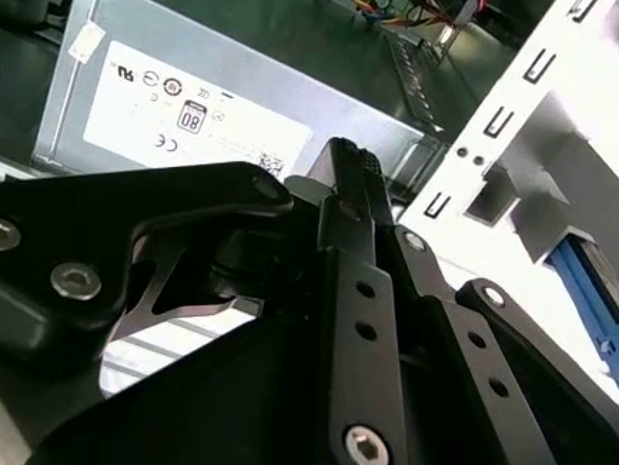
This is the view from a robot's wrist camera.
**How much distance separates the camera from the spot at pixel [26, 447]?
1. 1.4 inches
2. 2.5 inches**
2.

**between the spot at pixel [198, 49] and the spot at pixel [365, 27] which is further from camera
1. the spot at pixel [365, 27]
2. the spot at pixel [198, 49]**
1.

**What's the depth to the spot at pixel [16, 33]?
1. 3.3 inches
2. 13.0 inches
3. 6.5 inches
4. 1.6 inches**
2.

**What distance separates the spot at pixel [531, 385] from the camera?
1. 1.0 inches
2. 4.0 inches
3. 7.9 inches
4. 2.0 inches**
2.

**How far from the camera would you say the spot at pixel [273, 17] is?
1. 5.8 inches
2. 9.4 inches
3. 2.2 inches
4. 3.6 inches**
2.

**What is the depth value of the spot at pixel [314, 371]?
1. 1.4 inches
2. 2.9 inches
3. 6.3 inches
4. 13.6 inches**
2.

